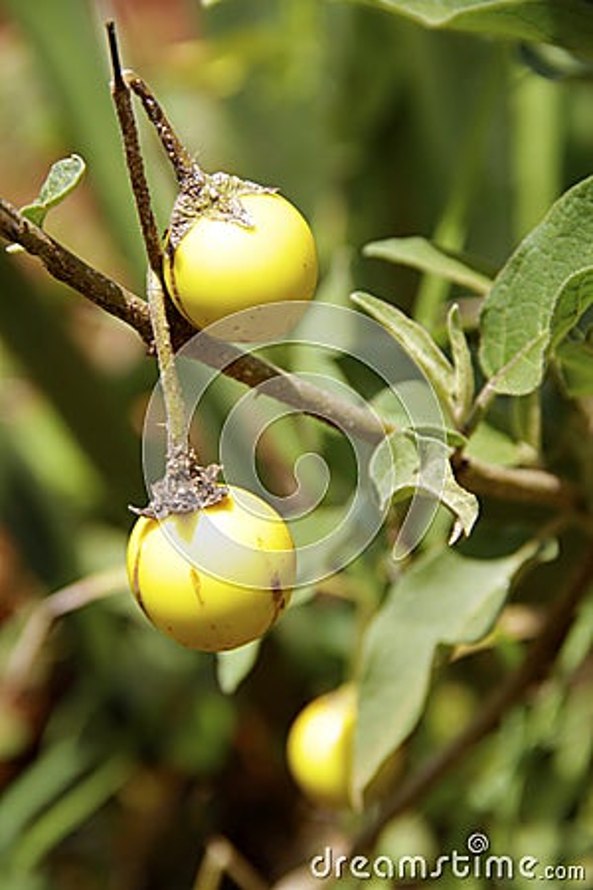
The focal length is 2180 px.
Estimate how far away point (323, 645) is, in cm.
61.5
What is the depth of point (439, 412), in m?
0.390
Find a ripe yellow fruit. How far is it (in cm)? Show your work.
Pixel: (214, 572)
Opposite edges: (133, 590), (293, 552)
Apparent size = sqrt((293 - 133)**2 + (590 - 552)**2) = 164 px
True size ~ 2.6 cm
Depth = focal length * true size / apparent size = 2180 * 2.6 / 164 = 34.6 cm
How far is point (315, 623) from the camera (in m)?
0.621
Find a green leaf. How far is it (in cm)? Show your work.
Pixel: (416, 643)
Opposite edges: (354, 796), (528, 544)
Apparent size = sqrt((528 - 354)**2 + (796 - 544)**2) = 306 px
True size ~ 6.2 cm
Depth = focal length * true size / apparent size = 2180 * 6.2 / 306 = 44.2 cm
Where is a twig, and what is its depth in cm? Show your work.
Pixel: (133, 155)
Opposite edges: (107, 22), (159, 275)
Apparent size = sqrt((159 - 107)**2 + (275 - 22)**2) = 258 px
True size ~ 3.9 cm
Depth = focal length * true size / apparent size = 2180 * 3.9 / 258 = 33.0 cm
